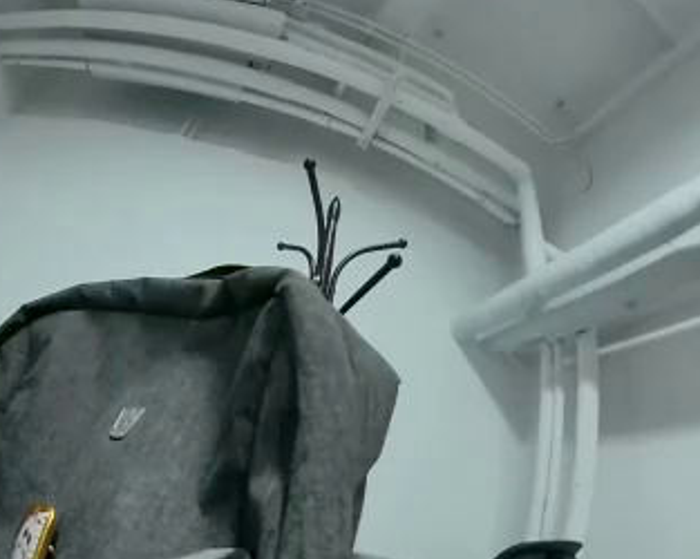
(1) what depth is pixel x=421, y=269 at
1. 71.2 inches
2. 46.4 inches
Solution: 1
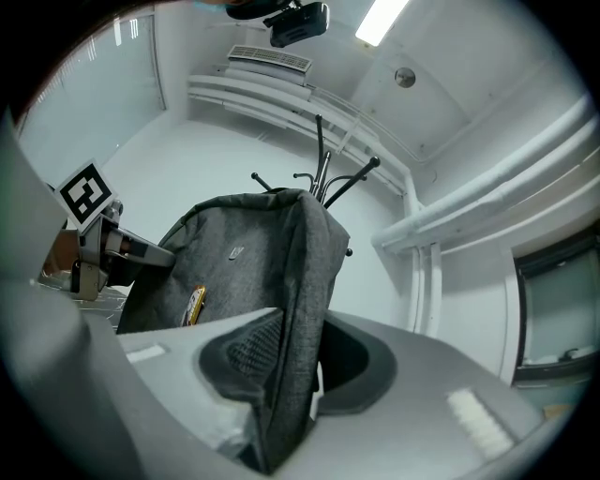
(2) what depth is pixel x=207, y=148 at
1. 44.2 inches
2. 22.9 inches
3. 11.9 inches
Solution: 1
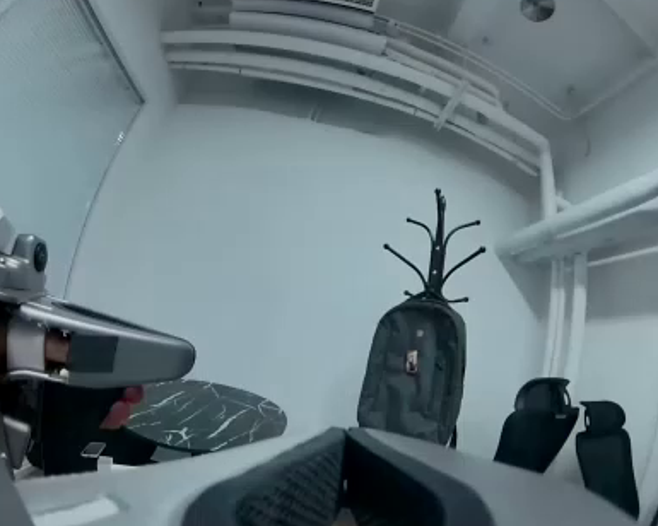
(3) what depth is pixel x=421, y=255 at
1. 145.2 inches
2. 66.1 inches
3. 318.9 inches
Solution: 2
